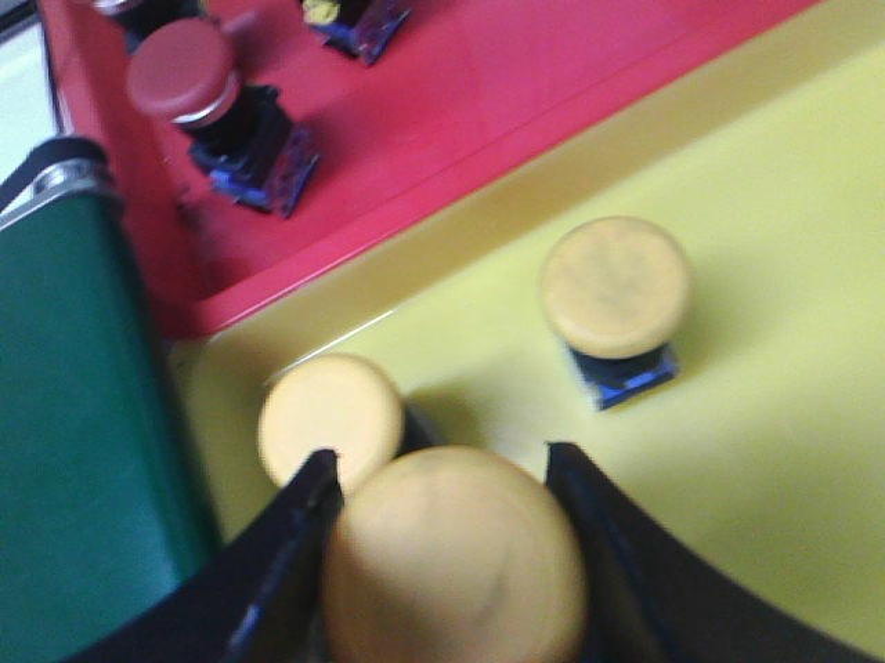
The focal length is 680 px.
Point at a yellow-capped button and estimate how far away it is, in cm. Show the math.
Position in the image: (616, 279)
Edges: (541, 287), (689, 287)
Apparent size = 689 − 541 = 148 px
Physical size ≈ 3.6 cm
Depth = focal length × physical size ÷ apparent size = 680 × 3.6 ÷ 148 = 16.5 cm
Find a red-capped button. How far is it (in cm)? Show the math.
Position in the image: (183, 65)
Edges: (129, 95), (231, 44)
Apparent size = √((231 − 129)² + (95 − 44)²) = 114 px
Physical size ≈ 3.8 cm
Depth = focal length × physical size ÷ apparent size = 680 × 3.8 ÷ 114 = 22.7 cm
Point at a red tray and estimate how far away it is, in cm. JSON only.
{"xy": [480, 83], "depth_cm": 28.8}
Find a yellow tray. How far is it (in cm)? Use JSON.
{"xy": [754, 158], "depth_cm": 25.2}
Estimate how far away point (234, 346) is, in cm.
24.7
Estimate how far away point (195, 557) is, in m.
0.18
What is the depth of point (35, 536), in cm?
19.0
